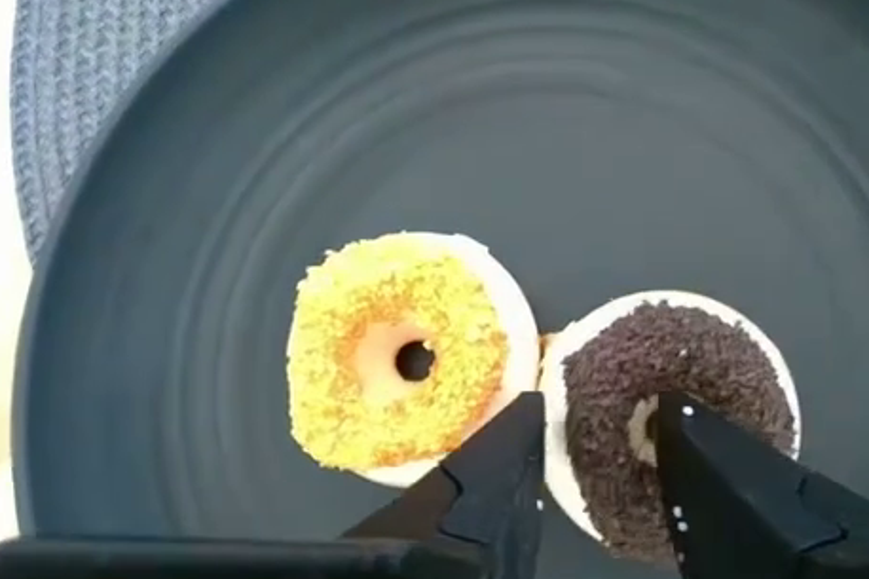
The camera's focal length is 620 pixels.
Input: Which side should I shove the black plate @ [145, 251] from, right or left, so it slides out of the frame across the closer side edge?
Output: right
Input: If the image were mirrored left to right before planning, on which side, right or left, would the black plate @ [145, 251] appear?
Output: right
